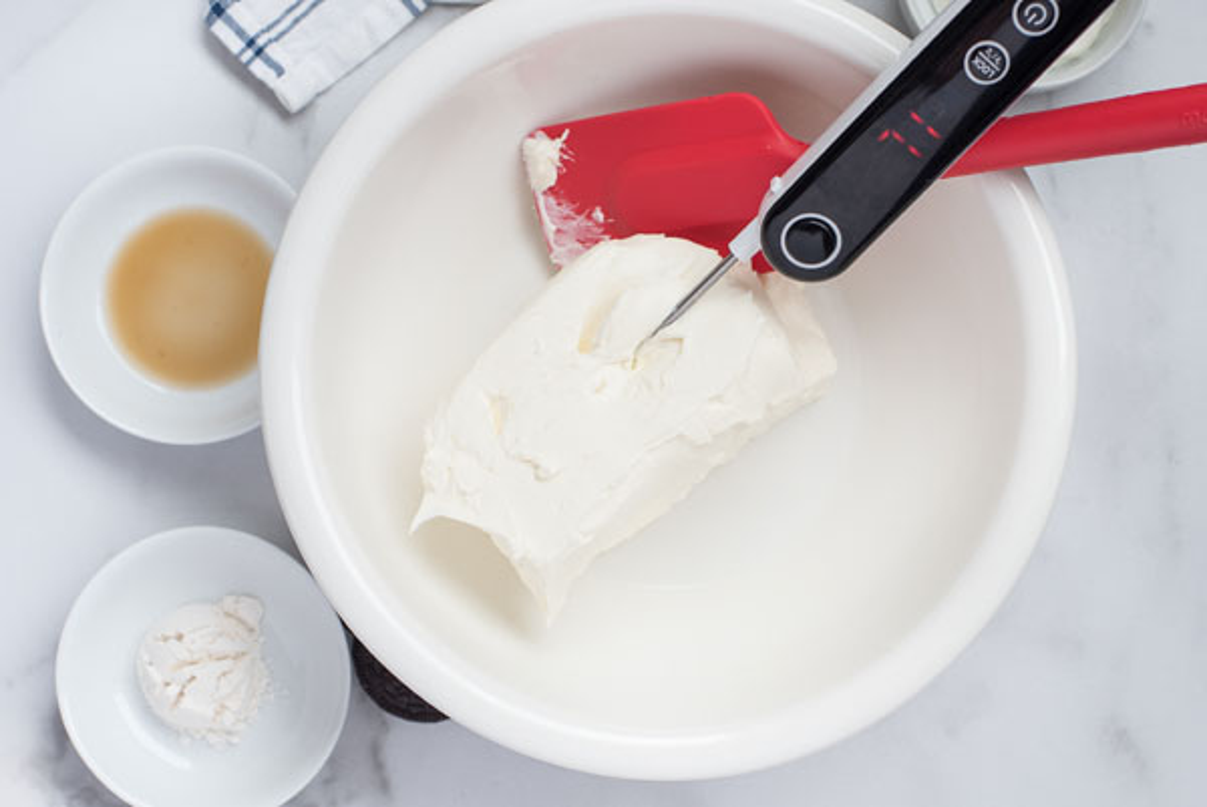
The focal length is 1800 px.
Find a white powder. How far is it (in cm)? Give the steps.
Pixel: (206, 669)
Edges: (192, 735), (222, 598)
Apparent size = sqrt((222 - 192)^2 + (735 - 598)^2) = 140 px
Actual size: about 4.4 cm
Distance from the camera = focal length * actual size / apparent size = 1800 * 4.4 / 140 = 56.6 cm
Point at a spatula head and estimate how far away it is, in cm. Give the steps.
Pixel: (658, 172)
Edges: (536, 196), (803, 145)
Apparent size = sqrt((803 - 536)^2 + (196 - 145)^2) = 272 px
Actual size: about 7.9 cm
Distance from the camera = focal length * actual size / apparent size = 1800 * 7.9 / 272 = 52.3 cm
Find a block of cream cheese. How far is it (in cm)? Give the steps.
Pixel: (614, 405)
Edges: (413, 526), (799, 284)
Apparent size = sqrt((799 - 413)^2 + (526 - 284)^2) = 456 px
Actual size: about 12.8 cm
Distance from the camera = focal length * actual size / apparent size = 1800 * 12.8 / 456 = 50.5 cm
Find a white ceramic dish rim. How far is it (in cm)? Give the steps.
Pixel: (55, 262)
Edges: (145, 151), (153, 441)
Apparent size = sqrt((153 - 145)^2 + (441 - 151)^2) = 290 px
Actual size: about 8.9 cm
Distance from the camera = focal length * actual size / apparent size = 1800 * 8.9 / 290 = 55.2 cm
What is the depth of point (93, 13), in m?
0.566
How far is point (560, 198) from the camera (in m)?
0.537
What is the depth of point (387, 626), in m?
0.487
